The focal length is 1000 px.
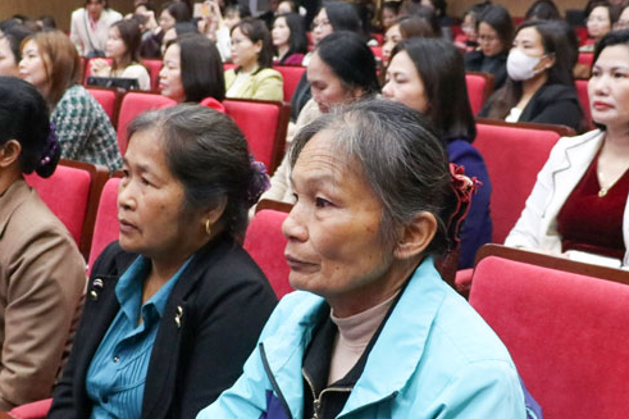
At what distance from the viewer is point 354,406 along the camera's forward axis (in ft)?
3.81

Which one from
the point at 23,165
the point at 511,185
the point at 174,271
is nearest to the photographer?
the point at 174,271

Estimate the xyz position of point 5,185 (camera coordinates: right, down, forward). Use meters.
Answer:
(-0.67, -0.05, 2.17)

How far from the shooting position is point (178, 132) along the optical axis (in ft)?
5.67

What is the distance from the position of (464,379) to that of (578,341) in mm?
320

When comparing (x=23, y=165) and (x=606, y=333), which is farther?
(x=23, y=165)

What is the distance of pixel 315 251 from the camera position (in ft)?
4.10

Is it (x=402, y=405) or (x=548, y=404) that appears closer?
(x=402, y=405)

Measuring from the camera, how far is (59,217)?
2.55 meters

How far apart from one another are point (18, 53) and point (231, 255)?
350 cm

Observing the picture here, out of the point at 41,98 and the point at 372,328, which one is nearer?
the point at 372,328

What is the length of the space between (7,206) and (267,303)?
728 mm

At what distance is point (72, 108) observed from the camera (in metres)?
3.80

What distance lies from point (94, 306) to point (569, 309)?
34.3 inches

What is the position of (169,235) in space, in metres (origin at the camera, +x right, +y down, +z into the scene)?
(-0.25, 0.04, 1.71)

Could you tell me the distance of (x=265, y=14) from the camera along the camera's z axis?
10.1 metres

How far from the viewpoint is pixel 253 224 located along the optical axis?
2.02 m

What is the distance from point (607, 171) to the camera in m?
2.57

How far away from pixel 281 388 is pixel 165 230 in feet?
1.69

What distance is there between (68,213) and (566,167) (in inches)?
51.3

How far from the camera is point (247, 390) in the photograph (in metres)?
1.36

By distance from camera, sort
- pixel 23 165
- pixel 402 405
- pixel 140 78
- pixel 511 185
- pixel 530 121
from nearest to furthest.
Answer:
pixel 402 405 → pixel 23 165 → pixel 511 185 → pixel 530 121 → pixel 140 78

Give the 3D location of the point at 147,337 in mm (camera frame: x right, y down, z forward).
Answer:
(-285, 219, 1708)
